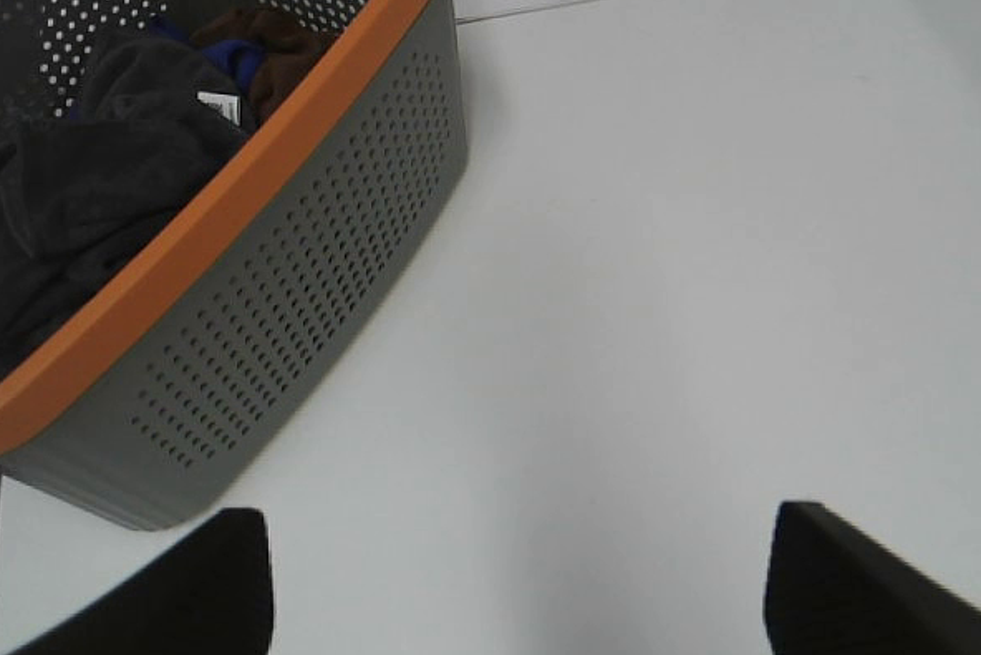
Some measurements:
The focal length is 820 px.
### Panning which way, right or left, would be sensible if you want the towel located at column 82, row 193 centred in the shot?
Left.

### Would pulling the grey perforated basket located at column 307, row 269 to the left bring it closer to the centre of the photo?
No.

